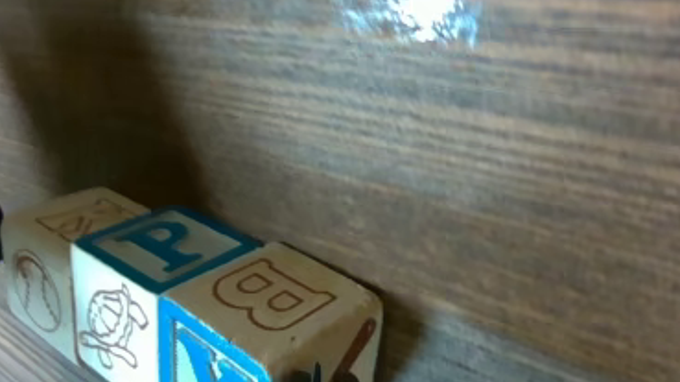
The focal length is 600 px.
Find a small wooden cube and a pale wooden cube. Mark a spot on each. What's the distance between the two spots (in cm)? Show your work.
Small wooden cube: pixel (273, 314), depth ≈ 10.4 cm
Pale wooden cube: pixel (43, 227), depth ≈ 13.5 cm
Gap across the image ≈ 5.6 cm
Depth gap = 13.5 − 10.4 = 3.1 cm
Total distance = √(gap across the image² + depth gap²) = √(5.6² + 3.1²) = 6.4 cm
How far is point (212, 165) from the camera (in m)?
0.134
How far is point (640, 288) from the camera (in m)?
0.085
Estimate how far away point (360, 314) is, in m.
0.109
